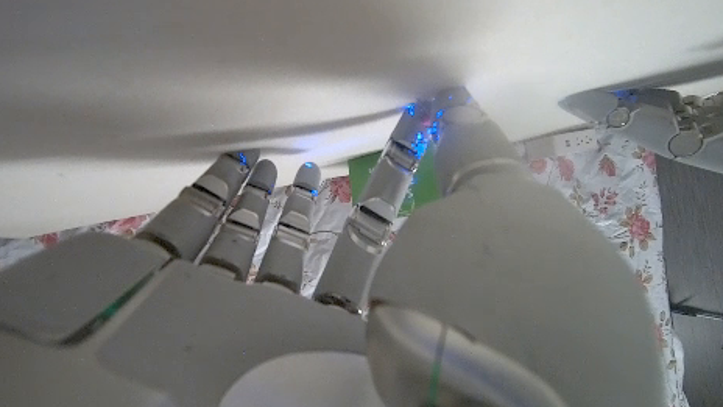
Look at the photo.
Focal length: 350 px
Input: the spot at [384, 10] vs the spot at [312, 250], which is further away
Reply in plain English.
Output: Farther: the spot at [312, 250]
Input: Which object lies further away from the lens, the spot at [717, 387] or the spot at [538, 100]? Reply in plain English.
Output: The spot at [717, 387] sits farther back.
Input: Tell me the distance from the viewpoint to the spot at [653, 24]. Report lengths in cm. Reply in plain English.
Output: The spot at [653, 24] sits about 13.8 cm away.
Input: i need the depth for the spot at [580, 42]
Report lengths in cm. Reply in plain English.
Output: The spot at [580, 42] sits about 14.2 cm away.
